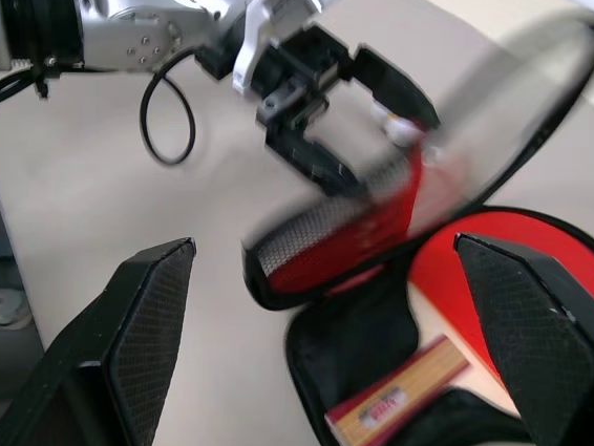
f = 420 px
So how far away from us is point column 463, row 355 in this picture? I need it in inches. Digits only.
11.4
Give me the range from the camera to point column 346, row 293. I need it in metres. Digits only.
0.307
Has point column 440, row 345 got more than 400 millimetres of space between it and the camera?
No.
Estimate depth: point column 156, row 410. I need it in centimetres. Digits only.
7.8
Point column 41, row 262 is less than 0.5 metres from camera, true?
Yes.
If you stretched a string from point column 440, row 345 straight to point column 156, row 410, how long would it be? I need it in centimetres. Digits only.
25.3
